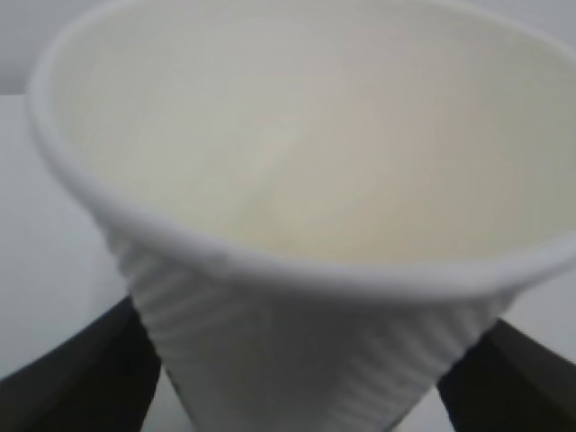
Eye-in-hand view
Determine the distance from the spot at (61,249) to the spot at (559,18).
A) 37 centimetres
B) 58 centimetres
A)
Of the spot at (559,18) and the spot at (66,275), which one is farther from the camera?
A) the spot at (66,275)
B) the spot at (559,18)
B)
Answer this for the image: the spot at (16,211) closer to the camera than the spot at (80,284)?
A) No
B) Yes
A)
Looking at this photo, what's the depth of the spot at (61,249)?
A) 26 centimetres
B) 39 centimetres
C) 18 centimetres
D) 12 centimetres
C)
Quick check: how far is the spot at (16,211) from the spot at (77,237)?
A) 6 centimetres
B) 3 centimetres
B)
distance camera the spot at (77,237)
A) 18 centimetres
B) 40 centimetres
A)
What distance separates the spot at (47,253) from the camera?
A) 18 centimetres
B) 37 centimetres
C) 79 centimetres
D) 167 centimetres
A)
